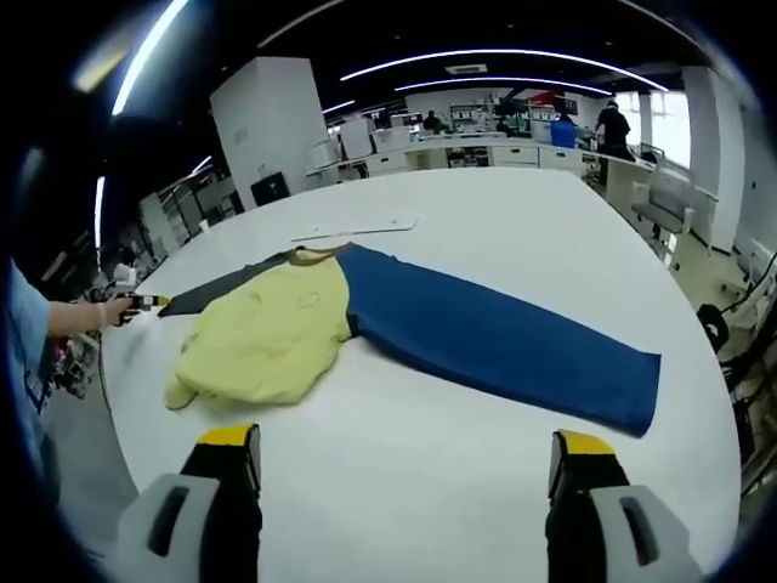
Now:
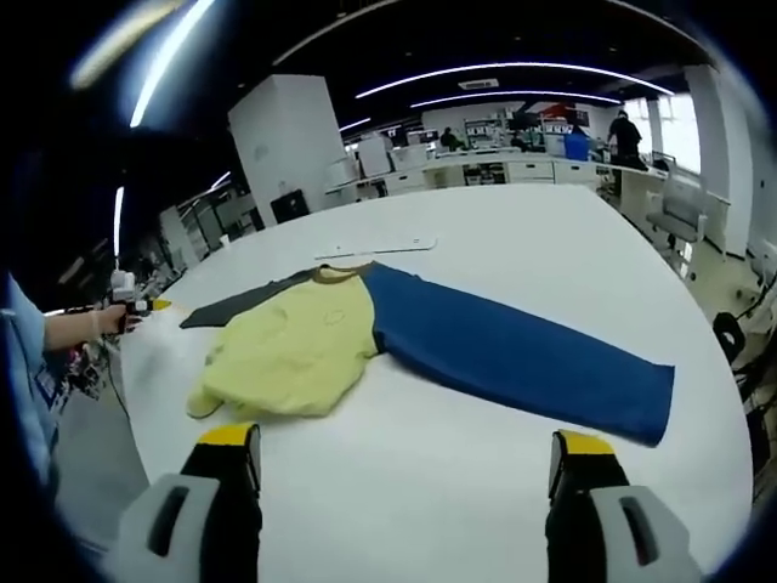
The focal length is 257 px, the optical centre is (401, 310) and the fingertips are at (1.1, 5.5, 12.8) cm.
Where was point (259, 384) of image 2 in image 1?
[233, 372]
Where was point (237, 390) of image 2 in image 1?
[211, 379]
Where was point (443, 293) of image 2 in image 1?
[421, 274]
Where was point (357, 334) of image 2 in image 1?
[331, 317]
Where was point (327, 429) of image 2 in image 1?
[302, 416]
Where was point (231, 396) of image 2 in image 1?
[204, 386]
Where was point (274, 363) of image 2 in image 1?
[249, 350]
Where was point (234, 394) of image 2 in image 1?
[208, 383]
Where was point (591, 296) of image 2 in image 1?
[577, 281]
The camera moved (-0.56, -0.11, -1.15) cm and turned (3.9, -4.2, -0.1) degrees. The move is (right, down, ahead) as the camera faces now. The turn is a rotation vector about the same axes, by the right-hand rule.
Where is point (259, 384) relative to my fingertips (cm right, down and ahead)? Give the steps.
In image 1: (233, 372)
Lens distortion: too large to triangulate
Depth ≈ 22.3 cm
Right of the camera ≈ -14.3 cm
Down from the camera ≈ 7.4 cm
Offset = (right, down, depth) − fingertips = (-14.3, 7.4, 22.3) − (1.1, 5.5, 12.8) = (-15.4, 1.9, 9.5) cm
Between the fingers? no
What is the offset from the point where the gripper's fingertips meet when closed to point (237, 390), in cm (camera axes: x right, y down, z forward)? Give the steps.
In image 1: (211, 379)
Lens distortion: too large to triangulate
Depth ≈ 20.8 cm
Right of the camera ≈ -16.2 cm
Down from the camera ≈ 7.9 cm
Offset = (right, down, depth) − fingertips = (-16.2, 7.9, 20.8) − (1.1, 5.5, 12.8) = (-17.3, 2.4, 8.0) cm
Between the fingers? no
